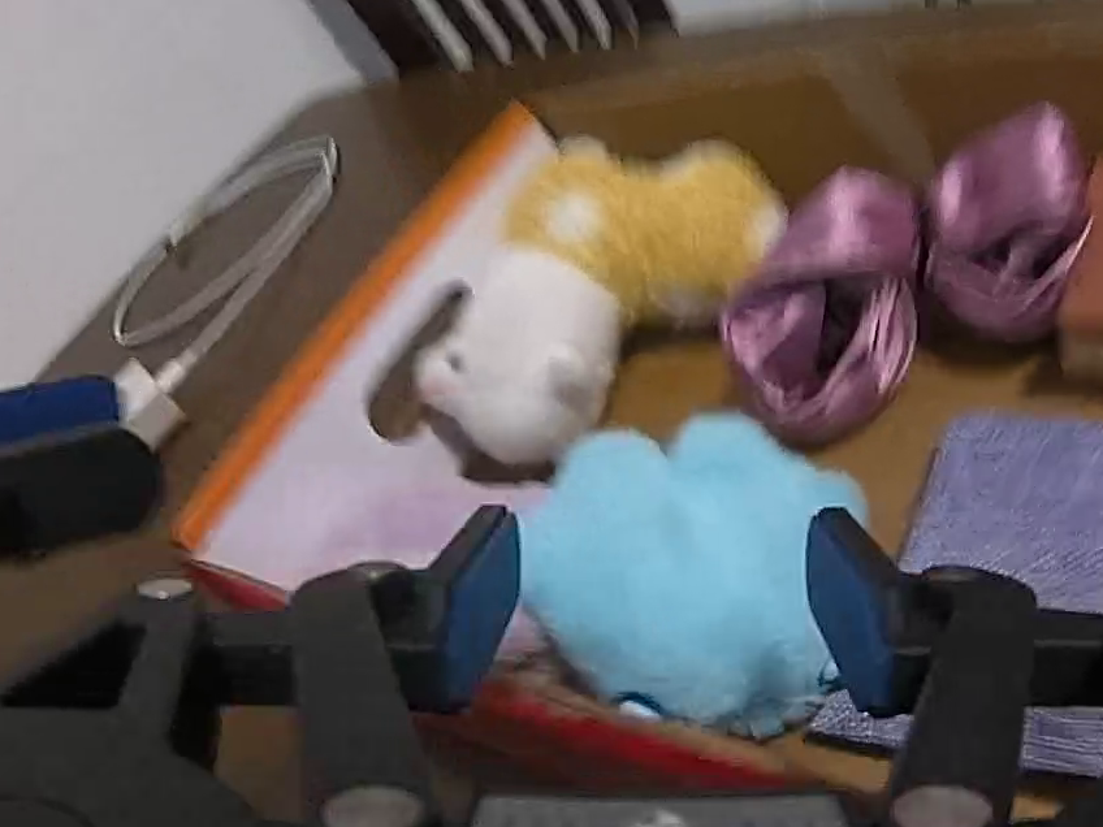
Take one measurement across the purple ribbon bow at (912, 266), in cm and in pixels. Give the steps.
True size ≈ 11.2 cm
Edge pixels: (728, 358), (1086, 181)
Size in pixels = √((1086 − 728)² + (358 − 181)²) = 399 px
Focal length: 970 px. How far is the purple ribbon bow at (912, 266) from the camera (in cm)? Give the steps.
Distance from the camera = focal length × true size / size in pixels = 970 × 11.2 / 399 = 27.2 cm
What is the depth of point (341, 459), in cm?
30.0
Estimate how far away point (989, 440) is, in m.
0.237
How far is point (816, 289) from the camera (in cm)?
27.4
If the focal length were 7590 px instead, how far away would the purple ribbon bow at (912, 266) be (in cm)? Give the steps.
Distance from the camera = focal length × true size / size in pixels = 7590 × 11.2 / 399 = 213.1 cm
